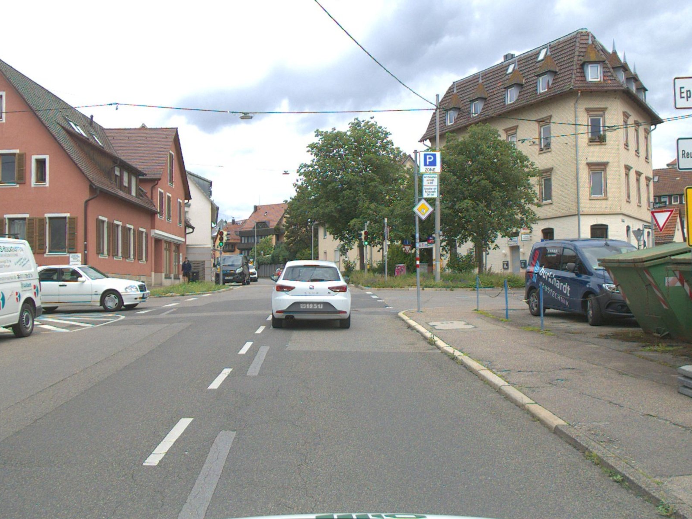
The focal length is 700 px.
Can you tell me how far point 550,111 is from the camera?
4584cm

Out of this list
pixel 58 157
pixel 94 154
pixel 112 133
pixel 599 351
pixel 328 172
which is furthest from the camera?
pixel 328 172

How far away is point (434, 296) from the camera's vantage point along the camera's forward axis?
28.0 m

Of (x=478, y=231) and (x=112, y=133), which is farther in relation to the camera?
(x=112, y=133)

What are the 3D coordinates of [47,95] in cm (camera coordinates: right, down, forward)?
(-1548, -811, 3593)

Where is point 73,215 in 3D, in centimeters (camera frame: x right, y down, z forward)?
(-1191, -183, 3029)

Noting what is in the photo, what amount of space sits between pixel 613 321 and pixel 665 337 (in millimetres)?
3278

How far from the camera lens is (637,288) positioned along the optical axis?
1216 cm

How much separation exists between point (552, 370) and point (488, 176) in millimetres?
28886

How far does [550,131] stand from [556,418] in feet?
137

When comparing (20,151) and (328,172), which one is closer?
(20,151)

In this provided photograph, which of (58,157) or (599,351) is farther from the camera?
(58,157)

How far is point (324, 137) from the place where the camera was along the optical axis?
46.9 m

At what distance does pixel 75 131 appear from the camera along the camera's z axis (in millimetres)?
35492

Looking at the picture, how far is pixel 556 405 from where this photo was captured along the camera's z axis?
23.3ft

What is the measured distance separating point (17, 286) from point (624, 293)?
11558 millimetres

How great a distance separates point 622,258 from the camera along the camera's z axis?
39.3 ft

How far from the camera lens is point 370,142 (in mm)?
46485

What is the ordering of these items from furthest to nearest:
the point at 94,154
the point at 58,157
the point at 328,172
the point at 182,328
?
the point at 328,172 > the point at 94,154 > the point at 58,157 > the point at 182,328

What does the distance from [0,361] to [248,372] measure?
4.22m

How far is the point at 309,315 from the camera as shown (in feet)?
46.9

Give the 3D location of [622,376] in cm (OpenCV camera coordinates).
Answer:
(332, 133, 845)

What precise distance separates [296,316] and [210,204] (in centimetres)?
4668
